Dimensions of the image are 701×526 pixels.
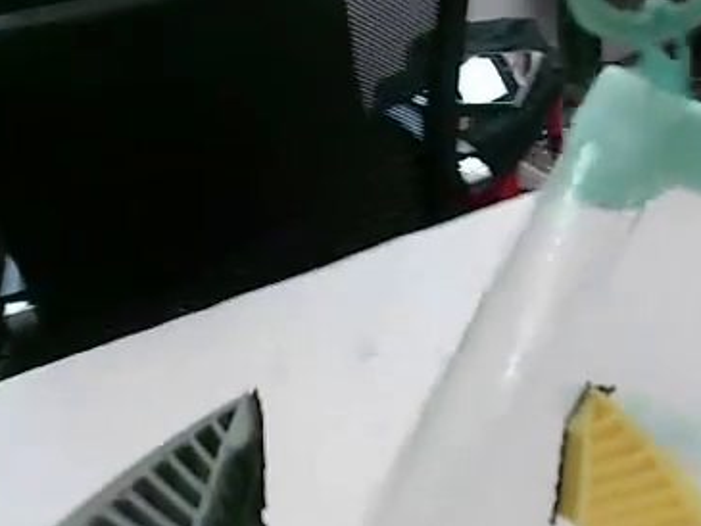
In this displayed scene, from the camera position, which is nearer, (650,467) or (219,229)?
(650,467)

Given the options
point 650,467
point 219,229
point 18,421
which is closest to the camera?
point 650,467

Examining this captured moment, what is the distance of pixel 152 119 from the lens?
2.186 ft

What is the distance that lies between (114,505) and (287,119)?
2.065ft

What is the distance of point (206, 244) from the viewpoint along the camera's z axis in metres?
0.76

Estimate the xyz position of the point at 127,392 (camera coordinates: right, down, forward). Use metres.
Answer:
(-0.138, 0.080, 0.530)

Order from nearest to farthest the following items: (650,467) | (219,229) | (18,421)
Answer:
(650,467) < (18,421) < (219,229)

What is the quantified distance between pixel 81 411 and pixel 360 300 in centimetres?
18.7

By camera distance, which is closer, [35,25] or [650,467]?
[650,467]

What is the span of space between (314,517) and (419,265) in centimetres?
21.6

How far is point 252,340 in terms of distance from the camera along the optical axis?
1.813 feet

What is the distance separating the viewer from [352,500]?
41.8cm

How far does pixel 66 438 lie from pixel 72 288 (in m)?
0.28

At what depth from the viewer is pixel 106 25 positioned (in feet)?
2.07

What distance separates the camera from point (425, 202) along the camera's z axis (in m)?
0.84

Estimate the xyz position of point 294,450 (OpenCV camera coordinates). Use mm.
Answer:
(-29, 99, 457)

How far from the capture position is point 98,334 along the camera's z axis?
0.79 metres

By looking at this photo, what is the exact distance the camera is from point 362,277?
584mm

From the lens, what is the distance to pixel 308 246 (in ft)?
2.62

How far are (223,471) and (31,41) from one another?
0.58m

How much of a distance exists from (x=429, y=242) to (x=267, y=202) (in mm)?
204

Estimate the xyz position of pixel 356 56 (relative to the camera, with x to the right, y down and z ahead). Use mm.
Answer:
(5, -171, 722)
